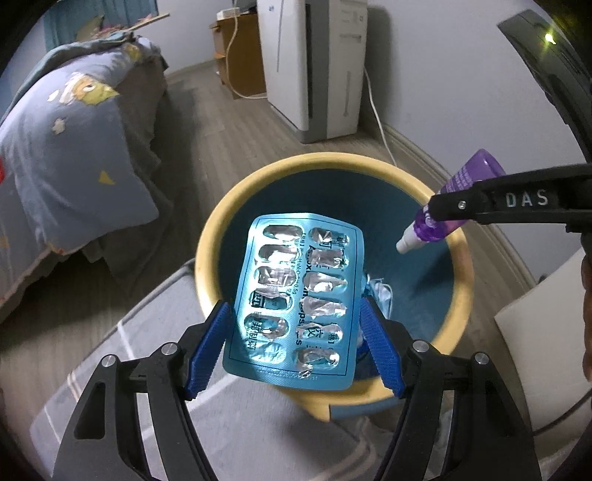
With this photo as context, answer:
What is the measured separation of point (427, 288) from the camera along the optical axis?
0.233m

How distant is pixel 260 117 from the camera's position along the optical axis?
88.4 centimetres

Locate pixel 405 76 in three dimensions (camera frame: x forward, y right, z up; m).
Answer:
(0.489, 0.325, 0.489)

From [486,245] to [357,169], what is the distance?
1.628ft

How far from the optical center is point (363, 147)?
0.720 meters

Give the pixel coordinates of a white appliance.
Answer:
(314, 66)

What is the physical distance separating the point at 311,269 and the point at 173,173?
75.9 cm

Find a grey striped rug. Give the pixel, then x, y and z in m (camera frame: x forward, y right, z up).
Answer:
[155, 333], at (0.177, -0.136, -0.089)

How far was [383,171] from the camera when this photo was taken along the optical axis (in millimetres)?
246

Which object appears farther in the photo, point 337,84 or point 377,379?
point 337,84

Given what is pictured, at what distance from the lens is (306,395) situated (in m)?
0.123

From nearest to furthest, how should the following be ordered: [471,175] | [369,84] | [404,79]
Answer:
[471,175]
[404,79]
[369,84]

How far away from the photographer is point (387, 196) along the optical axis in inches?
10.34

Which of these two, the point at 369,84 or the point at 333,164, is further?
the point at 369,84

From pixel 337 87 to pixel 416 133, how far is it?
284 millimetres

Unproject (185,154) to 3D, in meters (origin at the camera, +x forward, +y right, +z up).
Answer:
(0.756, -0.422, 0.331)

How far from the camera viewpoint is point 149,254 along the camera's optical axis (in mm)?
486

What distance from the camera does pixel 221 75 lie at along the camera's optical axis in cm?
116.4

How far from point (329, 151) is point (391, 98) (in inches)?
11.32

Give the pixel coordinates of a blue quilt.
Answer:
(62, 148)
